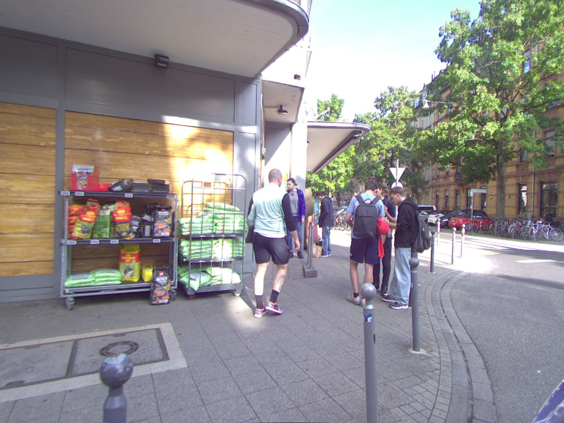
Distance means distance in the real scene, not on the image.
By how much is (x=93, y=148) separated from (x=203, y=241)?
2.00m

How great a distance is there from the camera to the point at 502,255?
35.6 ft

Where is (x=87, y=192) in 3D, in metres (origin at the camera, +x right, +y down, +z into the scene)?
(-2.41, -0.23, 4.43)

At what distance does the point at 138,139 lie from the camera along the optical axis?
5.24 metres

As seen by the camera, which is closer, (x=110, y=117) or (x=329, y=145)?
(x=110, y=117)

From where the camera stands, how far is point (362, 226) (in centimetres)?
479

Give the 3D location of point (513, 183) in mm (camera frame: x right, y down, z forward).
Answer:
(20304, -2400, 29975)

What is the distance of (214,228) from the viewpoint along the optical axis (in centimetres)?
489

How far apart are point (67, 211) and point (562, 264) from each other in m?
11.2

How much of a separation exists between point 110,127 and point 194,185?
156 centimetres

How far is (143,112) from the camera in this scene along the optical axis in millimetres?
5224

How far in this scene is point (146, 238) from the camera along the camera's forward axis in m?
4.78

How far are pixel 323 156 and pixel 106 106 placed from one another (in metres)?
11.9

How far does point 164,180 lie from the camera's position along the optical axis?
5038 mm

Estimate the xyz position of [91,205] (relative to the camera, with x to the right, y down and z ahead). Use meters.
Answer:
(-2.35, -0.07, 4.40)

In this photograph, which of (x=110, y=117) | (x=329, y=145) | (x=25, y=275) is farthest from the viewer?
(x=329, y=145)

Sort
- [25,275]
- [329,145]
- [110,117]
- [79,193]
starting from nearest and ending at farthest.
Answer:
[79,193] → [25,275] → [110,117] → [329,145]

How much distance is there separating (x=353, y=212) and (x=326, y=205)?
4186 millimetres

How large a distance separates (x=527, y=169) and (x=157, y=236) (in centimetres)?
3230

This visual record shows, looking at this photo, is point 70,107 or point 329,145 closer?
point 70,107

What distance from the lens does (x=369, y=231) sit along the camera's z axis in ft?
15.6

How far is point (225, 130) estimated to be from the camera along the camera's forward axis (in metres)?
5.79
